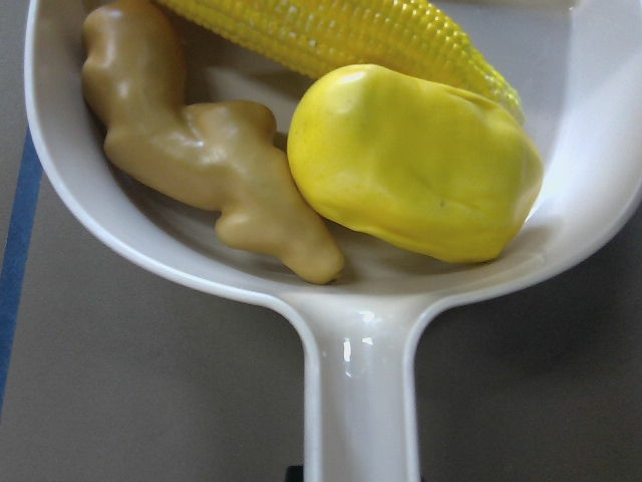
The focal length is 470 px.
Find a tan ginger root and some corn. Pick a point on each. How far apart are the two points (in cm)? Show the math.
Tan ginger root: at (211, 156), depth ≈ 16.2 cm
Corn: at (315, 37), depth ≈ 16.3 cm
Offset across the image ≈ 5.5 cm
Depth offset = 16.3 - 16.2 = 0.1 cm
Distance = √(offset across the image² + depth offset²) = √(5.5² + 0.1²) = 5.5 cm
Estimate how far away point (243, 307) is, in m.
0.201
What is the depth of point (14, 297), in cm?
19.7
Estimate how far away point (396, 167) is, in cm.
14.6
